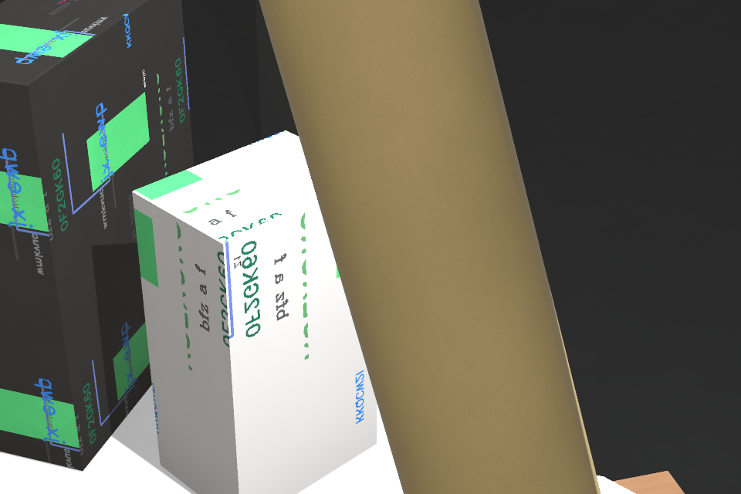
the box at pixel (249, 326) further than 120 cm from cam
no

Tell me the distance between the camera and the surface at (580, 455). Report lengths in centimetres.
31.3

Along the camera's depth axis, how much farther is the surface at (32, 304) than the surface at (385, 218) (centimetres)?
30.1

I need to know: is the surface at (9, 309) nearer the camera than the surface at (478, 206) is?
no

The surface at (580, 455) to the box at pixel (249, 326), how far (centimetres)?
25.8

i need the depth for the surface at (186, 376)
Report lengths in centimetres.
58.2

Estimate how far from the lens the surface at (27, 431) is. Report lengths in centimetres.
63.0

